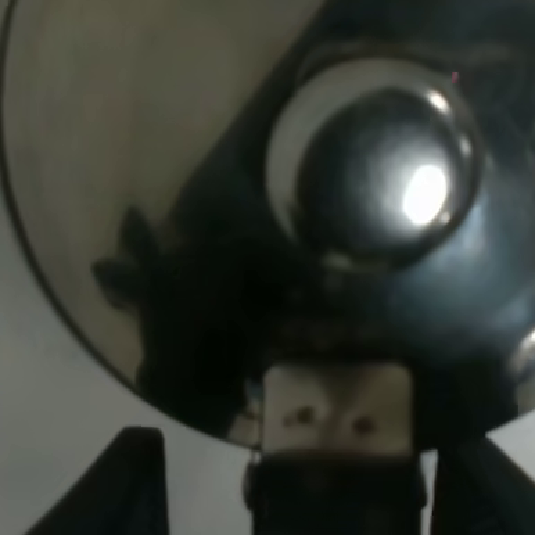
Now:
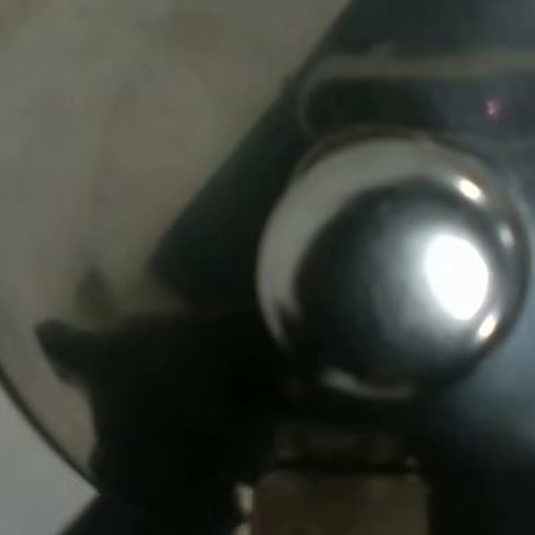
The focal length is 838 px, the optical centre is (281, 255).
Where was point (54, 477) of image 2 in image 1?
[72, 440]
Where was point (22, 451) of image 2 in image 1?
[43, 416]
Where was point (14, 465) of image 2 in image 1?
[35, 429]
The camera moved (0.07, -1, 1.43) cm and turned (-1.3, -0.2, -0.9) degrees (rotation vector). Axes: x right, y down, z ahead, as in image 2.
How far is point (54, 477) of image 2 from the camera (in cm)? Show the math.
Same point in image 1: (72, 440)
Lens distortion: small
Corrected for the turn = (72, 440) rotated by (1.3, 0.2, 0.9) degrees = (73, 417)
Disparity in y = 417 - 477 = -60 px
Pixels from centre = 417 - 255 = 162 px
Depth = (focal length * move down - pixels from centre * move ahead) / disparity = (838 * (-1) - 162 * 1.43) / (-60) = (-838 - 231.66) / (-60) = -1069.66 / (-60) = 17.8 cm
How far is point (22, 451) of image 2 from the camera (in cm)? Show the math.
Same point in image 1: (43, 416)
Lens distortion: small
Corrected for the turn = (43, 416) rotated by (1.3, 0.2, 0.9) degrees = (45, 393)
Disparity in y = 393 - 451 = -58 px
Pixels from centre = 393 - 255 = 138 px
Depth = (focal length * move down - pixels from centre * move ahead) / disparity = (838 * (-1) - 138 * 1.43) / (-58) = (-838 - 197.34) / (-58) = -1035.34 / (-58) = 17.9 cm
